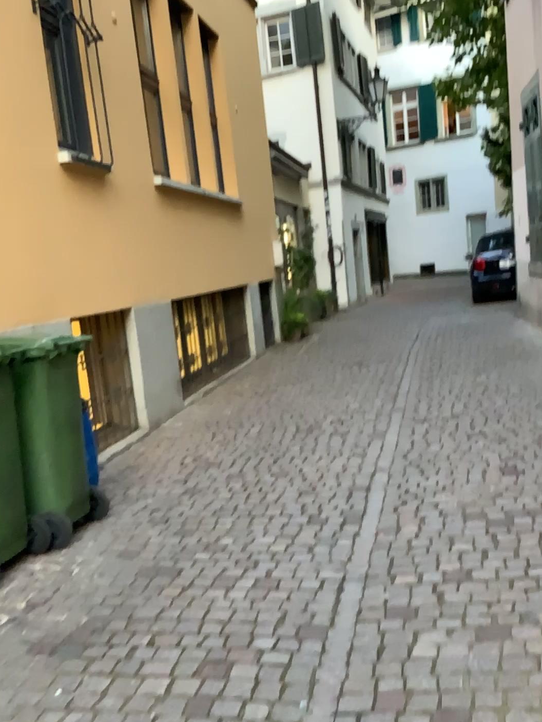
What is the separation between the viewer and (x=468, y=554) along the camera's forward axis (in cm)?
346

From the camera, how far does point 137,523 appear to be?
4304 millimetres

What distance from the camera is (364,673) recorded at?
259 centimetres

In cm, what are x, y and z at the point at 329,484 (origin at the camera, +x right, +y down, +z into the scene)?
(34, 72, 473)

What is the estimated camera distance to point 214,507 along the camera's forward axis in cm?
448

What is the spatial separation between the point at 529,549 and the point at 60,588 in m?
1.98

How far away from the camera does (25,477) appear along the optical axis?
3849 mm

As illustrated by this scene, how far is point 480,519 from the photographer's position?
3861mm

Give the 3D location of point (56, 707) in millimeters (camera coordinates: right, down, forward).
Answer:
(-671, 1085, 2534)

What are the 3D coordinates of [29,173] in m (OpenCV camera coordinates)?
(-1.46, -1.13, 5.01)

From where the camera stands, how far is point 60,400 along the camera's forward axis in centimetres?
409

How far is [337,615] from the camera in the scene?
3030 mm

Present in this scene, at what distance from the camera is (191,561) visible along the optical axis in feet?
12.1
